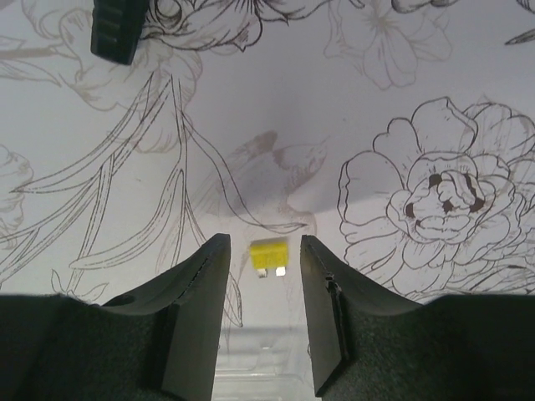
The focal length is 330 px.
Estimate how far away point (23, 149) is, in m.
0.15
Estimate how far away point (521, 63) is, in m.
0.14
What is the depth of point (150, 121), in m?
0.14
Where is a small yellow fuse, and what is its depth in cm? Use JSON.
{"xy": [268, 252], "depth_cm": 16.8}
